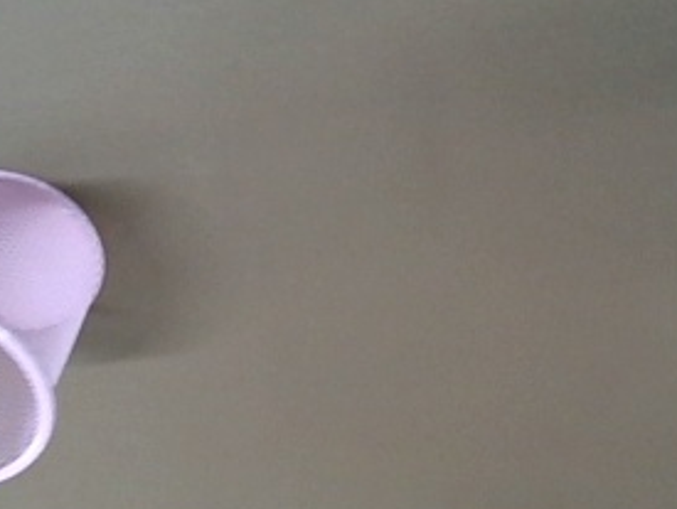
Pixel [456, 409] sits 18.2 inches from the camera.
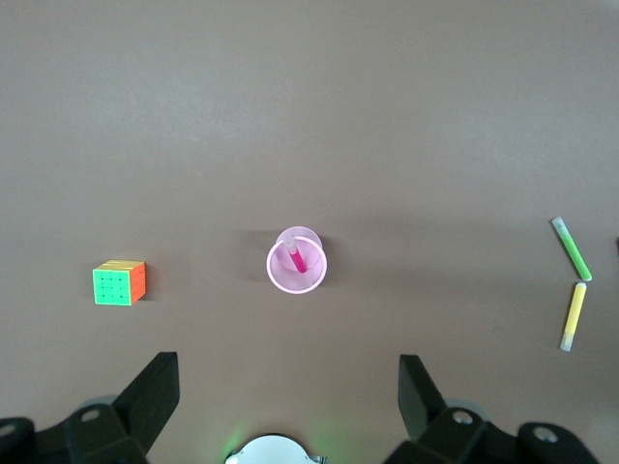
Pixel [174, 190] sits 25.2 inches from the camera.
